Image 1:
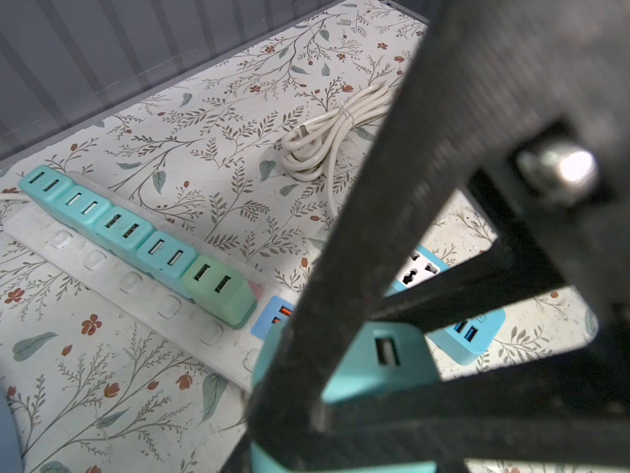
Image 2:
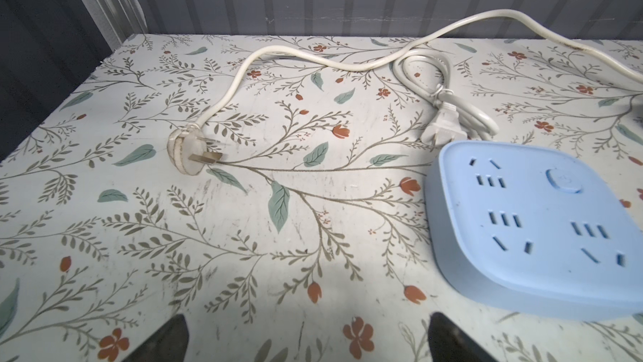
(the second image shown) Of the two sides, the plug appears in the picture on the right.
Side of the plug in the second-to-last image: left.
